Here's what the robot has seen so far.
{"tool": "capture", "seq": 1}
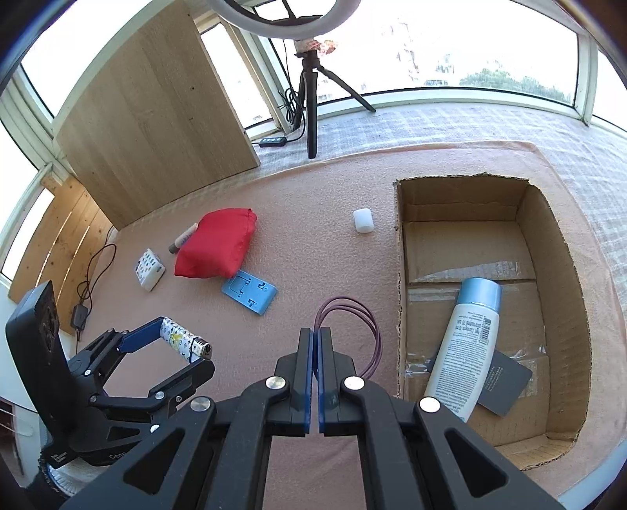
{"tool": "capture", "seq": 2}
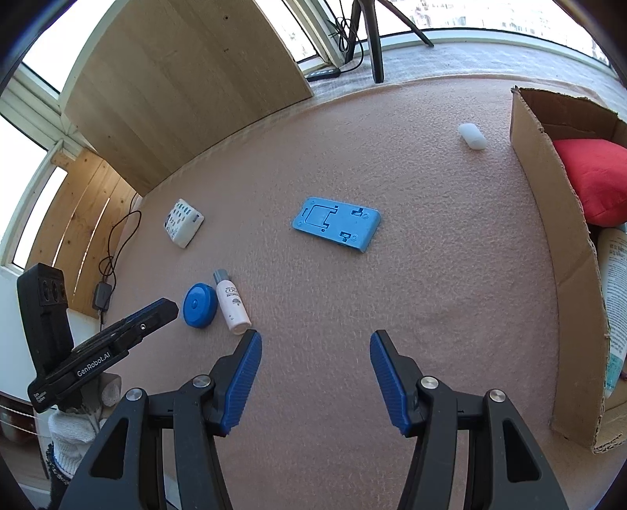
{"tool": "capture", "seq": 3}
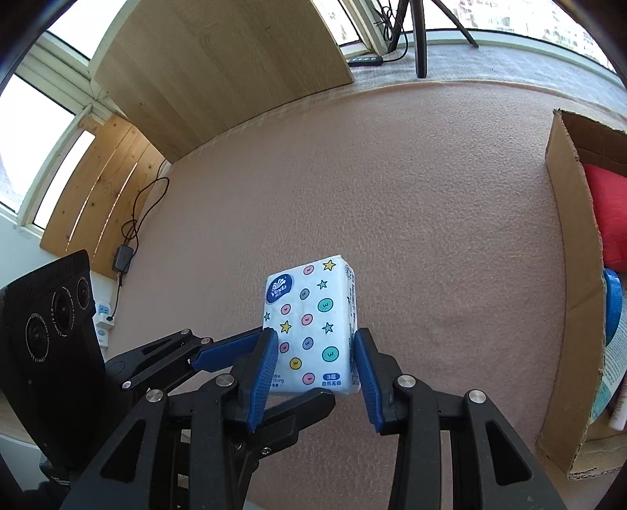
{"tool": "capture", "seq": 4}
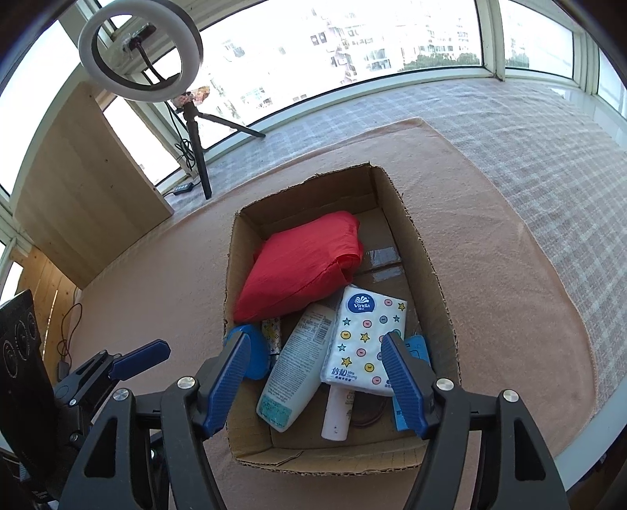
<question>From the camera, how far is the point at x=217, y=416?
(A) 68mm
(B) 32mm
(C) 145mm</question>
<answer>A</answer>
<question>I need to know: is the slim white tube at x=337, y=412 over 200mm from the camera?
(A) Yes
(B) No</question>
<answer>B</answer>
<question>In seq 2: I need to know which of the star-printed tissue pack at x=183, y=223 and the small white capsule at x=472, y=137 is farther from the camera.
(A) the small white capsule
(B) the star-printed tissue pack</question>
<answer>B</answer>
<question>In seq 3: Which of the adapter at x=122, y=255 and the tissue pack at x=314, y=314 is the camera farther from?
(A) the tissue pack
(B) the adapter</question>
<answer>B</answer>
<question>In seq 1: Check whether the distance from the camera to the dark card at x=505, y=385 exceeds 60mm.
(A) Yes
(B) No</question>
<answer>A</answer>
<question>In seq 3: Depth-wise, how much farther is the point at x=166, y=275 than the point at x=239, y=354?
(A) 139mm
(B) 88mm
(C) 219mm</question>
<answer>C</answer>
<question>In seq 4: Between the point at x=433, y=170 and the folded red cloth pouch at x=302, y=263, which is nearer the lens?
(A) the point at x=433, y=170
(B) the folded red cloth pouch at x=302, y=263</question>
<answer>B</answer>
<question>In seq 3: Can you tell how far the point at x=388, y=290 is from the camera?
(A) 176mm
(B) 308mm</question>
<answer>A</answer>
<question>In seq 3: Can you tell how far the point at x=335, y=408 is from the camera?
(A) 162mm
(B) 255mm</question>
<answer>A</answer>
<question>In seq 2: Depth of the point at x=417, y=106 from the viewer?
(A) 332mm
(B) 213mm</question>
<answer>B</answer>
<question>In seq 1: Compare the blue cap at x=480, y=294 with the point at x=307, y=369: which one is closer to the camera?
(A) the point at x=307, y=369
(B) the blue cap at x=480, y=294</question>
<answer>A</answer>
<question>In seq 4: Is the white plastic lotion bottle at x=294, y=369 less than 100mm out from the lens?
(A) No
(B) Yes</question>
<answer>A</answer>
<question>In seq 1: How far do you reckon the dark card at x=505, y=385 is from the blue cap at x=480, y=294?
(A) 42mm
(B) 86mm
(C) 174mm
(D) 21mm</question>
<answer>B</answer>
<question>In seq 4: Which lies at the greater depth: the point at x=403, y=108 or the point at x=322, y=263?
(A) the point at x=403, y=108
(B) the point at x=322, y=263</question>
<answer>A</answer>
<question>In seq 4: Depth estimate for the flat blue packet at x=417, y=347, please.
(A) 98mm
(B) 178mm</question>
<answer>B</answer>
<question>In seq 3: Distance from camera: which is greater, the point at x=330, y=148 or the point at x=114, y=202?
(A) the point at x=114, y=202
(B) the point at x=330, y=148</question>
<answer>A</answer>
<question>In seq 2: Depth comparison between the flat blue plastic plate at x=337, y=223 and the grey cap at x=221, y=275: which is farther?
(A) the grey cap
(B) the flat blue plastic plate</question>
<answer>A</answer>
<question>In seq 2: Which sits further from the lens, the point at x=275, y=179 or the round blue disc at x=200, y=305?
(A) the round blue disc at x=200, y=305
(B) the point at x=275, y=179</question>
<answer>B</answer>
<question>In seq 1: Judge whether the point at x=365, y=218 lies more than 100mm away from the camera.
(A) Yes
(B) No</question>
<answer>A</answer>
